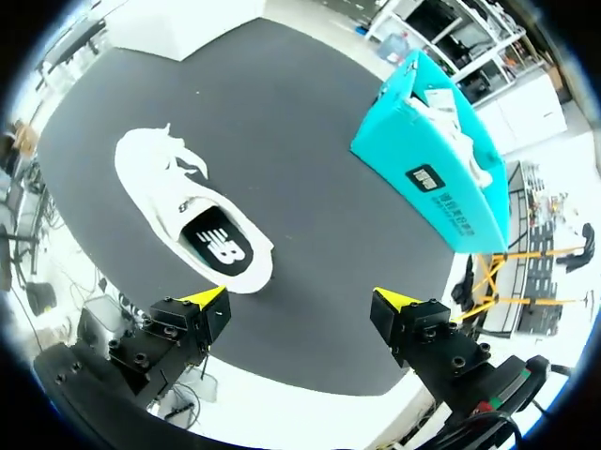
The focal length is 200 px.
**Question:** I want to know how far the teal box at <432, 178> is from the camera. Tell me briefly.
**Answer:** The range from the camera to the teal box at <432, 178> is 26.9 cm.

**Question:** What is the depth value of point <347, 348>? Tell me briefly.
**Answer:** The camera sees point <347, 348> at a depth of 29.2 cm.

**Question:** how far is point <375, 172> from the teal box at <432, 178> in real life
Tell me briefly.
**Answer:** The distance from the teal box at <432, 178> to point <375, 172> is 11.1 cm.

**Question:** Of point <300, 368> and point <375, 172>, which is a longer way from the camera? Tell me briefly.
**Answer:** Comparing how far point <300, 368> and point <375, 172> are from the camera, the farther is point <375, 172>.

